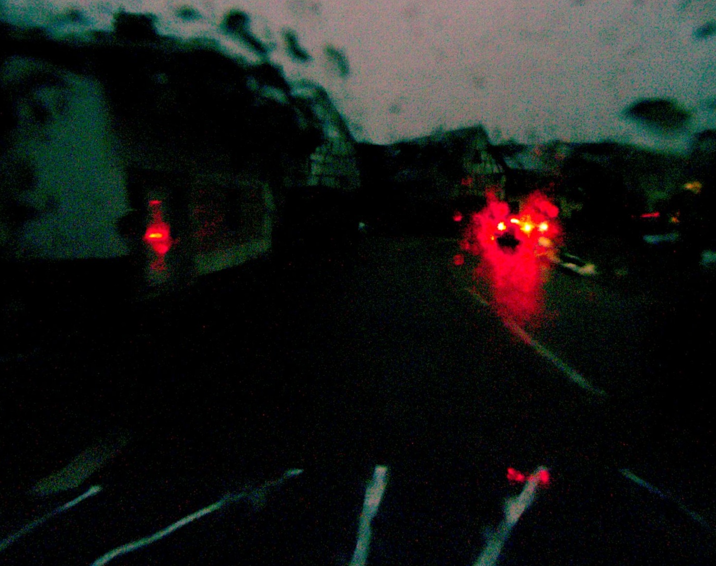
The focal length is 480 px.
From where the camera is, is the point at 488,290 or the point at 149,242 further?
the point at 488,290

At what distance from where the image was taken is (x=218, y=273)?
40.7 feet

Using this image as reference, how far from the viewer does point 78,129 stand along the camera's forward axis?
25.2 ft

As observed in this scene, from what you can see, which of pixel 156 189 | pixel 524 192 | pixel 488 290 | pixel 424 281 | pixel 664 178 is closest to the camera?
pixel 156 189

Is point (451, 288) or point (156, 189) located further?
point (451, 288)

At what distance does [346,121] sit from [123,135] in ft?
87.8

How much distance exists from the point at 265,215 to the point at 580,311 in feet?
35.8

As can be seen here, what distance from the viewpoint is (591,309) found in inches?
332

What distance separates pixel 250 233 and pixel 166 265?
467cm

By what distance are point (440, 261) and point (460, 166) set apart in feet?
69.8

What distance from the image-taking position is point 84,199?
790 centimetres

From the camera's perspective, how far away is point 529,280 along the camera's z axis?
12.4 meters

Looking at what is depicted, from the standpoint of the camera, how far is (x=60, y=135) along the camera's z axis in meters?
7.64

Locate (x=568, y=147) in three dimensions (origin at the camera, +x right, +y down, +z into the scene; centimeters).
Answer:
(2681, -1717, 5731)

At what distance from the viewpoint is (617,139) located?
196 feet

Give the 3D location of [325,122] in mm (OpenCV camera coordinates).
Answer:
(-2252, -11543, 33130)

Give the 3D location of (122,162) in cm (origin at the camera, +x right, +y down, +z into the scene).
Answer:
(-421, -217, 856)

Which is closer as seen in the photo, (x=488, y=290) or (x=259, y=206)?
(x=488, y=290)

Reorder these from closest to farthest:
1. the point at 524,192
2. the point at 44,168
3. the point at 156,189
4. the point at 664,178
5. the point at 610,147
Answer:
the point at 44,168
the point at 156,189
the point at 524,192
the point at 664,178
the point at 610,147

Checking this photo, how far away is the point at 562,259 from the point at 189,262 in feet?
40.6

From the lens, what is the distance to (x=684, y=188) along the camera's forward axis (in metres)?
25.0

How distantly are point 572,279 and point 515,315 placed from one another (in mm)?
5808

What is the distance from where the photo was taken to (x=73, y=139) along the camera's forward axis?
7706mm
